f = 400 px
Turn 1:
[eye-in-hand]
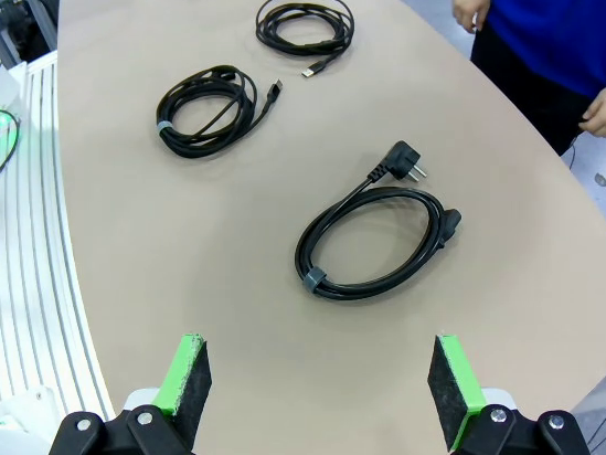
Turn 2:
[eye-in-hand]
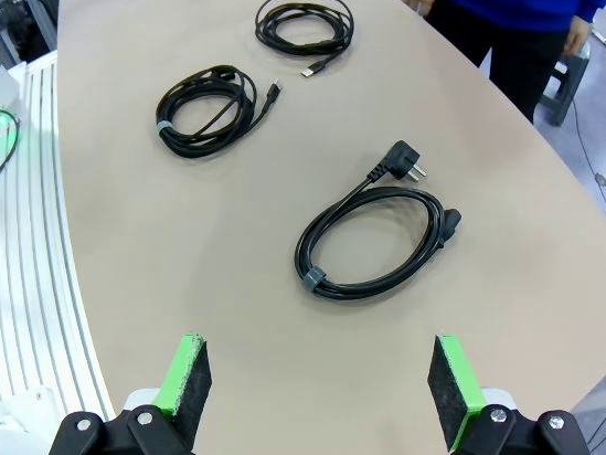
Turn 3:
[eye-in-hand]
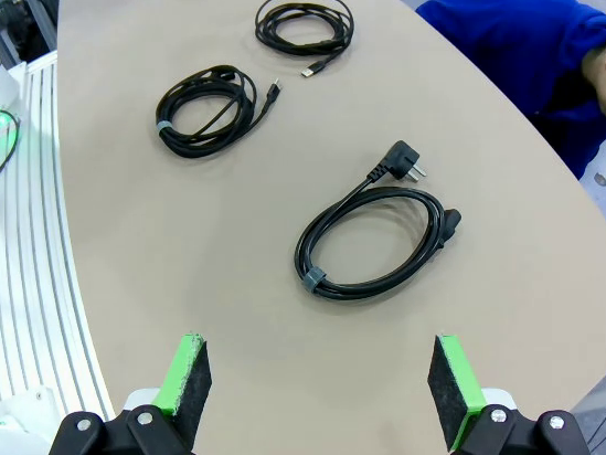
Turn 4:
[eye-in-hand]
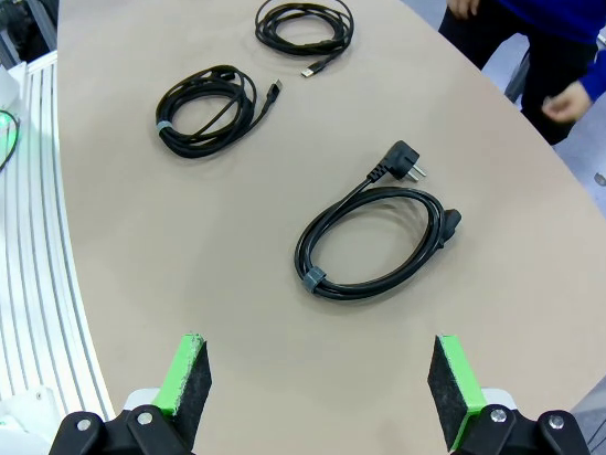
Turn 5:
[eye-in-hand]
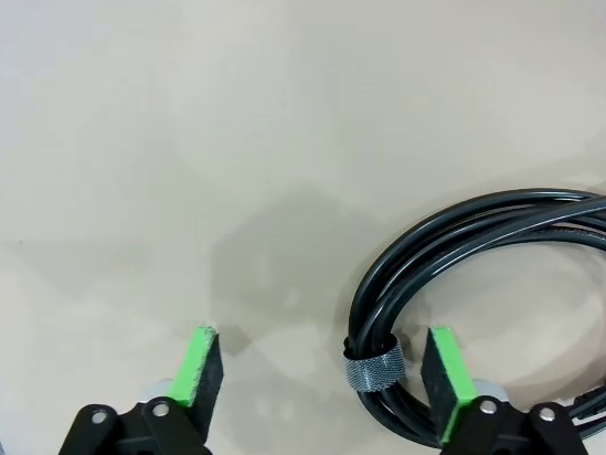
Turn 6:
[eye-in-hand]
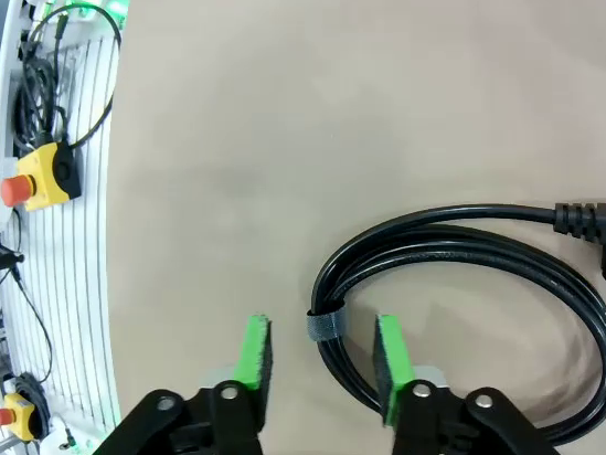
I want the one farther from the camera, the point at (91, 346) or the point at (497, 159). the point at (91, 346)
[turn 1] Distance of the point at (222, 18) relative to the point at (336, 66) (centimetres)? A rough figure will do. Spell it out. twenty-three centimetres
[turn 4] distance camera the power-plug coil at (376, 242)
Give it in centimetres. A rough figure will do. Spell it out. thirty-nine centimetres
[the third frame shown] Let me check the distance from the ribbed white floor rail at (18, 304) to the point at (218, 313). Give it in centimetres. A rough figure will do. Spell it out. forty centimetres
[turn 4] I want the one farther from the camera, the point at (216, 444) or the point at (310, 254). the point at (310, 254)
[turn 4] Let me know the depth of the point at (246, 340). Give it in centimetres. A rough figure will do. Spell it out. thirty-five centimetres
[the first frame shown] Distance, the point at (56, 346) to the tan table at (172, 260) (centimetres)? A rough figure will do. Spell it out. twenty-eight centimetres
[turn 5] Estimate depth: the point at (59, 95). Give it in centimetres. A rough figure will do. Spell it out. fifteen centimetres
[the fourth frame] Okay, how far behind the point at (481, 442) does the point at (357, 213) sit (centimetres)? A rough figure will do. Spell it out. thirty-three centimetres
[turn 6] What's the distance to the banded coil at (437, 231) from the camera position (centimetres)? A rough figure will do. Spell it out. seventeen centimetres
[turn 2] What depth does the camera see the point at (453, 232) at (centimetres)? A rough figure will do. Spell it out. thirty-eight centimetres
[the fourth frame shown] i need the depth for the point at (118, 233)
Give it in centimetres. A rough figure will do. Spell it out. forty centimetres
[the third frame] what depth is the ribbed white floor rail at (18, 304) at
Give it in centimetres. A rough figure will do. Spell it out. fifty-one centimetres
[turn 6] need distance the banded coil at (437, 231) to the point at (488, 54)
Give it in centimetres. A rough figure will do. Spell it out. nine centimetres
